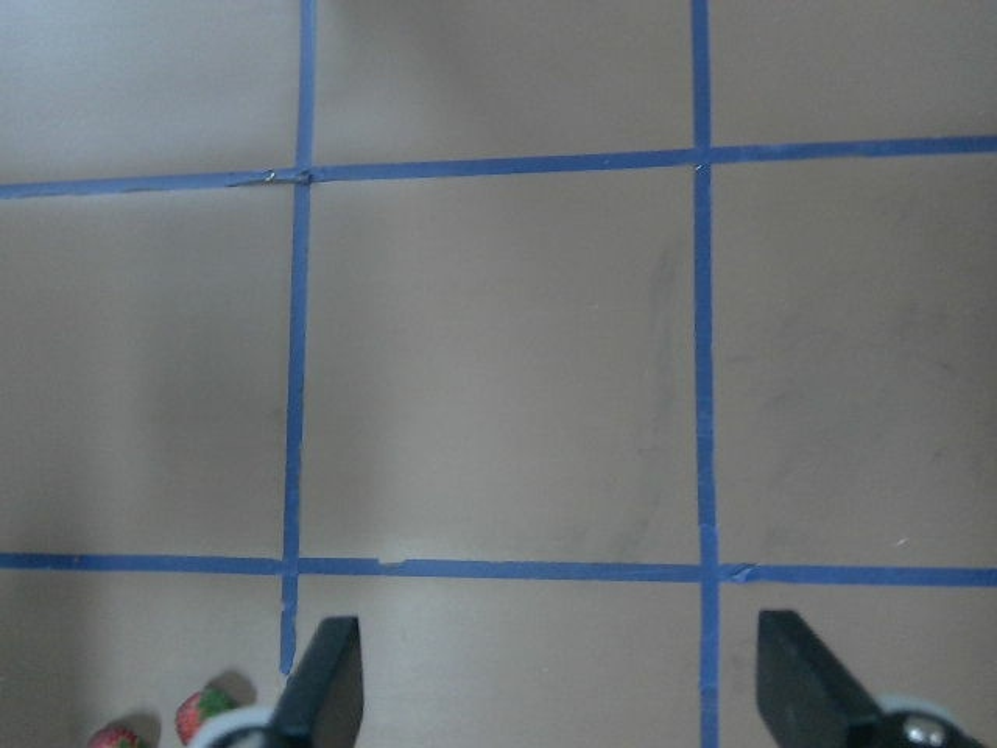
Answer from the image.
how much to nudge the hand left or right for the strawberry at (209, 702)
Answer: Left 7 in
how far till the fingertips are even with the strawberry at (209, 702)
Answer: 9 in
